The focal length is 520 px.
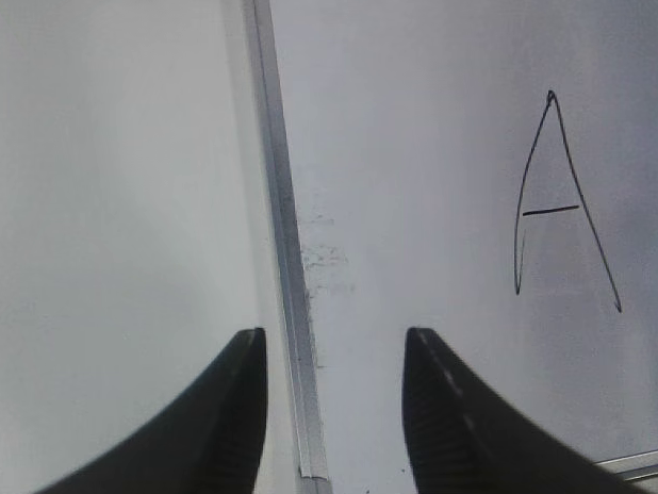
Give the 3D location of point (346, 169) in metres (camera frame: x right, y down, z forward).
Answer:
(0.012, -0.054, 0.365)

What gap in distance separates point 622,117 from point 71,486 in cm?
44.2

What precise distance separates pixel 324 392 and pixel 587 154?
261 millimetres

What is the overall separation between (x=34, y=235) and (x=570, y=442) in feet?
1.286

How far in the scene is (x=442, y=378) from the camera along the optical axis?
94 mm

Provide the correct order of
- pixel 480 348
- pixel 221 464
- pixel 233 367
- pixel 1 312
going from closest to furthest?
pixel 221 464 → pixel 233 367 → pixel 1 312 → pixel 480 348

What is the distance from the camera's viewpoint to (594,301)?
0.390 meters

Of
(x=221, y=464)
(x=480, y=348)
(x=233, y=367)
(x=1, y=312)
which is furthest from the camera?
(x=480, y=348)

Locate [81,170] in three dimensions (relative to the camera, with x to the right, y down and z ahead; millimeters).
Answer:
(-163, -50, 345)

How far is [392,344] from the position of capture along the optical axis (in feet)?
1.197

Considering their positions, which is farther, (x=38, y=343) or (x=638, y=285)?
(x=638, y=285)

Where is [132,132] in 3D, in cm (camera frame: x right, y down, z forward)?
(-13.2, -7.7, 35.1)

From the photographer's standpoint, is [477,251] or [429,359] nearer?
[429,359]

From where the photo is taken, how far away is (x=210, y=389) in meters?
0.089

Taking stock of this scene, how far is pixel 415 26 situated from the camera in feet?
1.237

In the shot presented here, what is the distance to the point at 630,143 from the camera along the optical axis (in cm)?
40.1

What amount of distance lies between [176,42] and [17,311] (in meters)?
0.205

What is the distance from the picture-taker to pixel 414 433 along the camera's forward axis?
0.361ft

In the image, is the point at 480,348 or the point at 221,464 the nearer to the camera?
the point at 221,464

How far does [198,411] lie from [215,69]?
320mm

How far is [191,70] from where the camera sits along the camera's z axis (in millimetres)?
358

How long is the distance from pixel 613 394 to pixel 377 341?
0.594 ft

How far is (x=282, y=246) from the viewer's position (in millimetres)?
357
